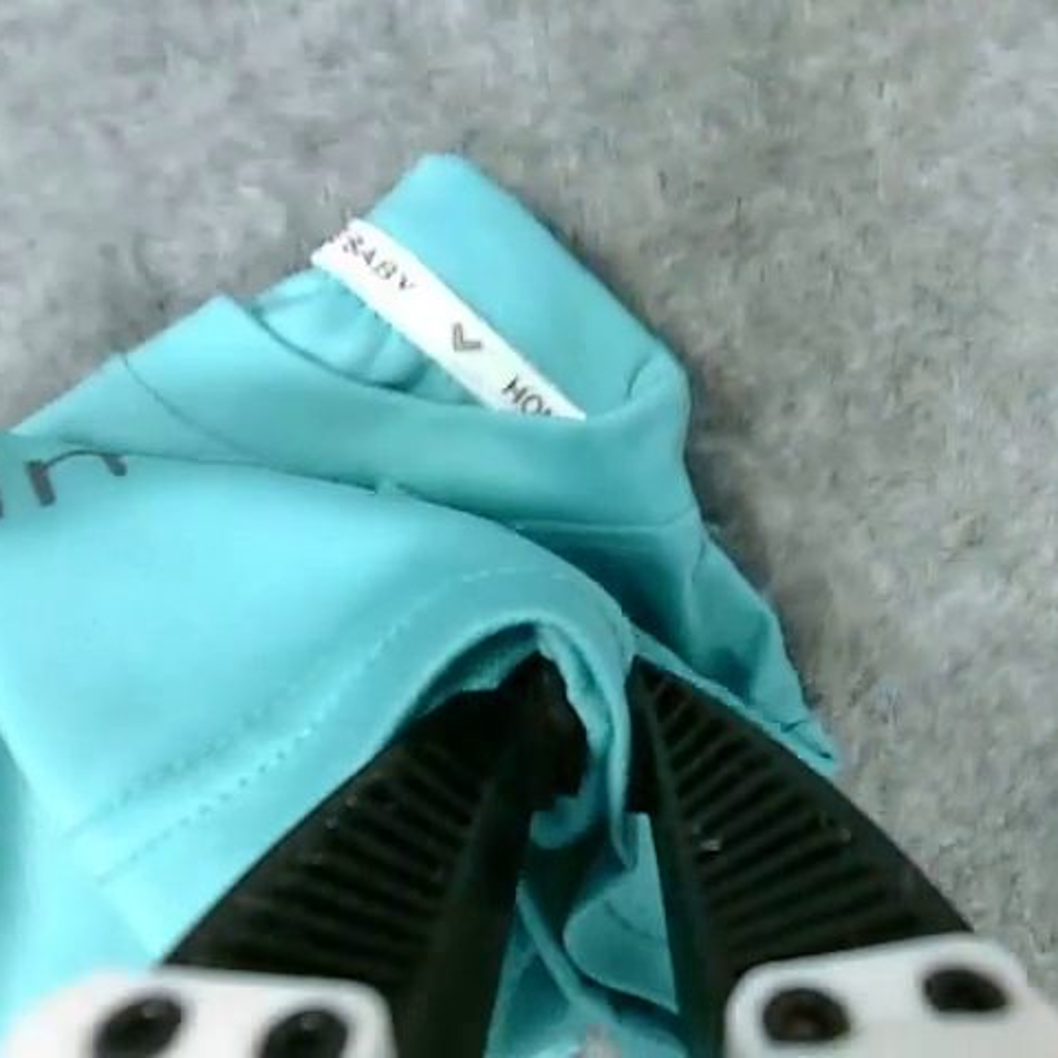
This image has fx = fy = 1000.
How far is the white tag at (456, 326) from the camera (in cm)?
17.5
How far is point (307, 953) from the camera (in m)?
0.081
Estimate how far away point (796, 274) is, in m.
0.193
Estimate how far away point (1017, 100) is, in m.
0.200
